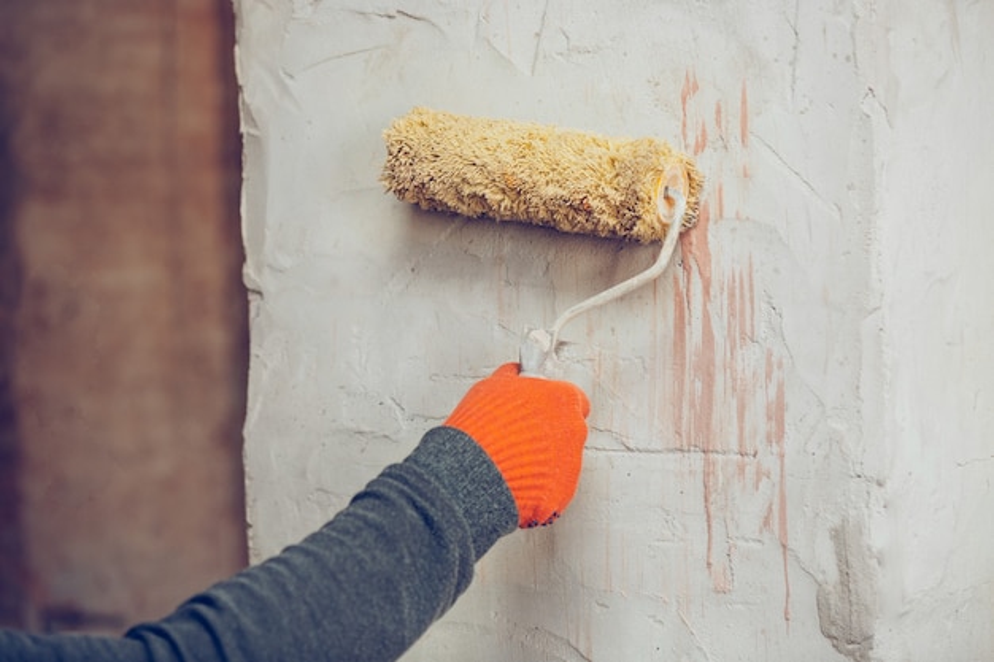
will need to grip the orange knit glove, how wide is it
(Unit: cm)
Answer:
about 10.7 cm
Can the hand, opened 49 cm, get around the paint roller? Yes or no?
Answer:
yes
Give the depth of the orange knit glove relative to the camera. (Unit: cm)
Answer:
about 112.7 cm
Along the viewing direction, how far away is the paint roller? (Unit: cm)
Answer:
about 116.8 cm
